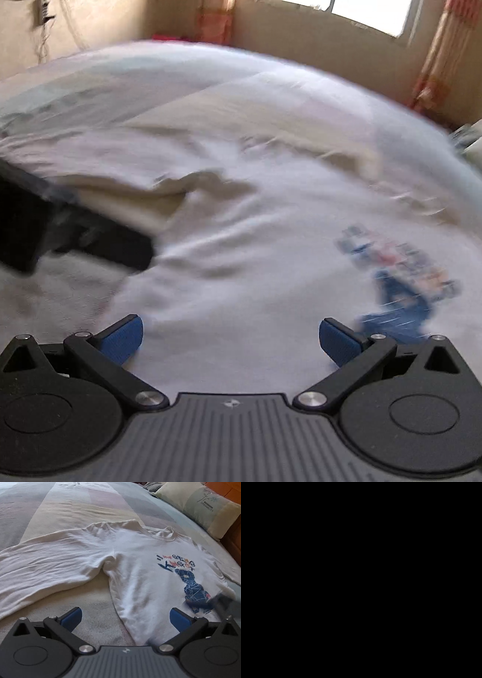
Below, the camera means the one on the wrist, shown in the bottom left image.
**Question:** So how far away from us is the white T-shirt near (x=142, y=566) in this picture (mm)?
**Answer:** 289 mm

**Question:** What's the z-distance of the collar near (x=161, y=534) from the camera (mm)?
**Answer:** 418 mm

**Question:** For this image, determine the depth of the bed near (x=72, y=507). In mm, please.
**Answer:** 370 mm

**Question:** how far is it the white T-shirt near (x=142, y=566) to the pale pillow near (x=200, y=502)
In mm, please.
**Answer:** 845 mm

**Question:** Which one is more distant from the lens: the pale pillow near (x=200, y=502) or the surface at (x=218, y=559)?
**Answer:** the pale pillow near (x=200, y=502)

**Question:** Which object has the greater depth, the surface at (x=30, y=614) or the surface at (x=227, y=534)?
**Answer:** the surface at (x=227, y=534)

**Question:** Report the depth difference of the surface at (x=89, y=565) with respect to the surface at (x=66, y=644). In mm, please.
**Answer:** 163 mm

